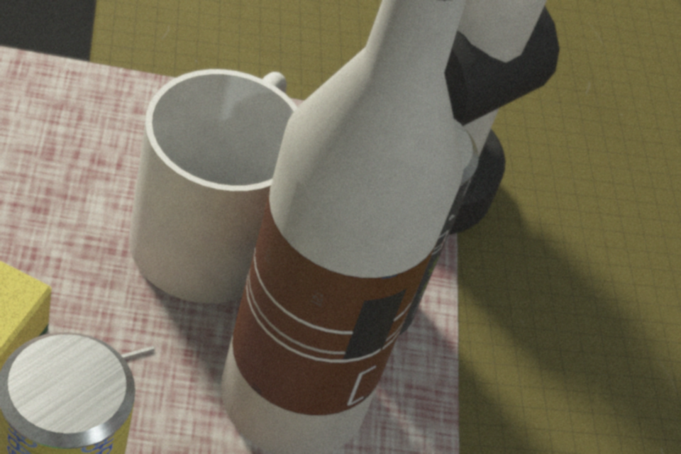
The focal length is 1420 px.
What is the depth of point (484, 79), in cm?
72.5
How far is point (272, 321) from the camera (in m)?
0.636
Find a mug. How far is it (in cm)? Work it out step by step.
Position in the image: (194, 214)
Endpoints: (168, 293), (233, 71)
Size in the image = sqrt((233 - 168)^2 + (293 - 71)^2) = 231 px
Actual size ≈ 12.2 cm
Distance = focal length * actual size / size in the image = 1420 * 12.2 / 231 = 75.0 cm
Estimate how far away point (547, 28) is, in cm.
74.8
